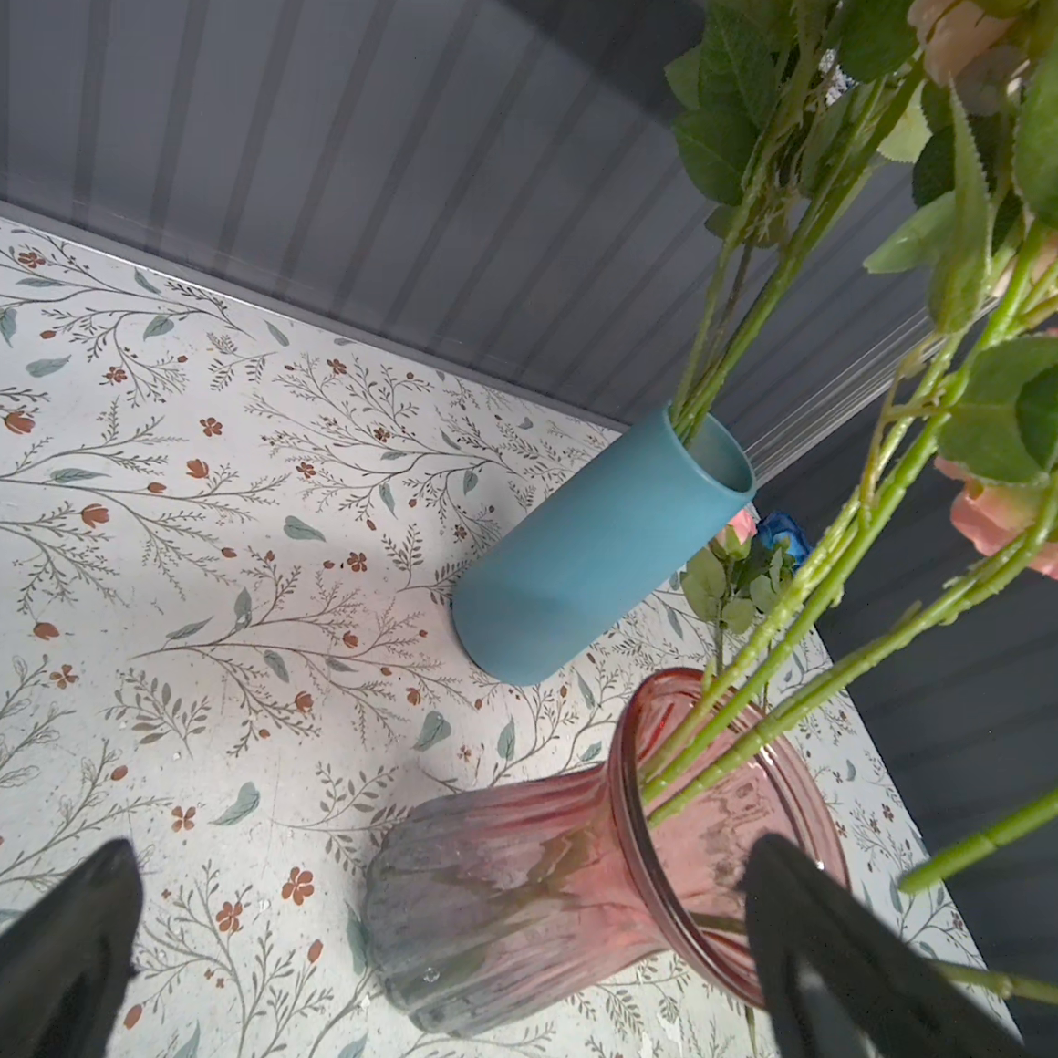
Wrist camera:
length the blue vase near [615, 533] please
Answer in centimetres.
22.1 centimeters
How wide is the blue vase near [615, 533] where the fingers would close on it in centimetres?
8.2 centimeters
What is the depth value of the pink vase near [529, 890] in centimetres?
24.6 centimeters
